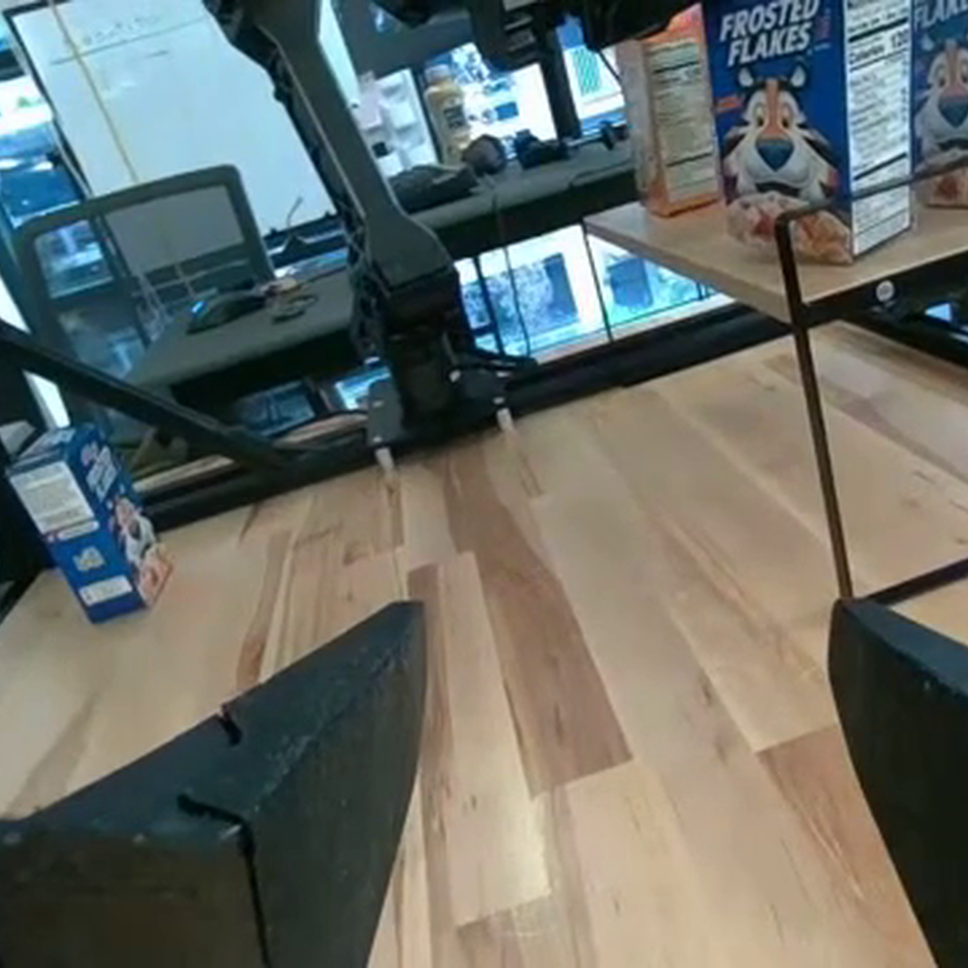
[INFO] Euclidean distance to the shelf board at pixel (x=945, y=229) from fingertips: 33.3 cm
